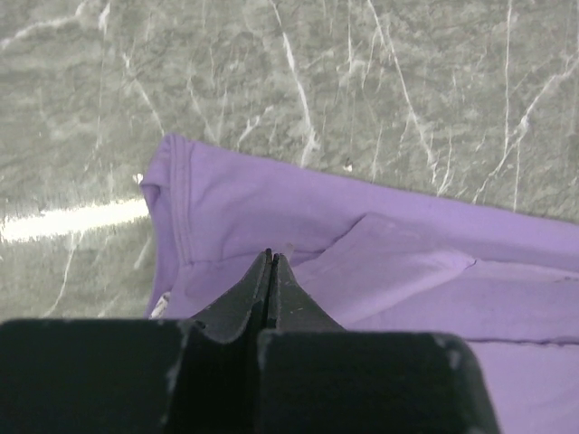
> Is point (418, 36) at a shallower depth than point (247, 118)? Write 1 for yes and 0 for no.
0
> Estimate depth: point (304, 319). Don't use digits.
Eight centimetres.
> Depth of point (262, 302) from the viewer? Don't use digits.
Nine centimetres.
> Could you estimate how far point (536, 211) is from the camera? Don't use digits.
Forty centimetres.
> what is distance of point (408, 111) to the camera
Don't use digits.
Thirty-four centimetres.
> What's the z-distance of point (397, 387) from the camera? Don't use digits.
Three centimetres.
